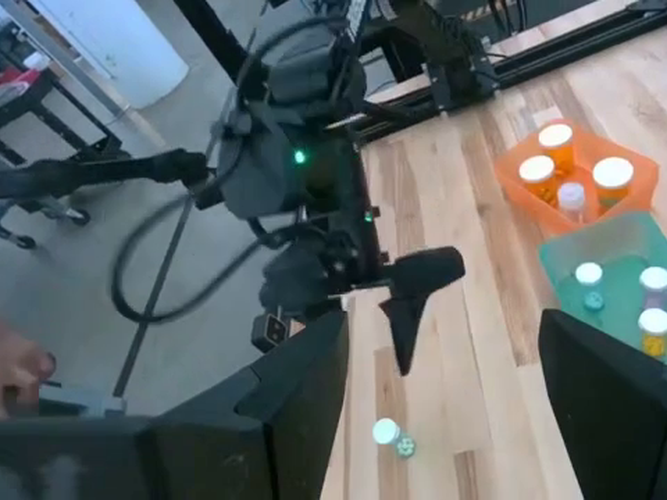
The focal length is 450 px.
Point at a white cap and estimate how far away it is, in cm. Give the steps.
Pixel: (612, 171)
Edge pixels: (594, 172), (632, 172)
Span in the image = 632 − 594 = 38 px
Actual span ≈ 4.3 cm
Distance = focal length × actual span ÷ span in the image = 450 × 4.3 ÷ 38 = 50.9 cm
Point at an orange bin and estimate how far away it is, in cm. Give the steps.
Pixel: (594, 147)
Edge pixels: (506, 192), (640, 154)
Span in the image = √((640 − 506)² + (192 − 154)²) = 139 px
Actual span ≈ 17.6 cm
Distance = focal length × actual span ÷ span in the image = 450 × 17.6 ÷ 139 = 57.0 cm
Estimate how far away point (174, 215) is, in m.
2.956
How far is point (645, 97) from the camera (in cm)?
70.5
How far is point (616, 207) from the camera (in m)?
0.517
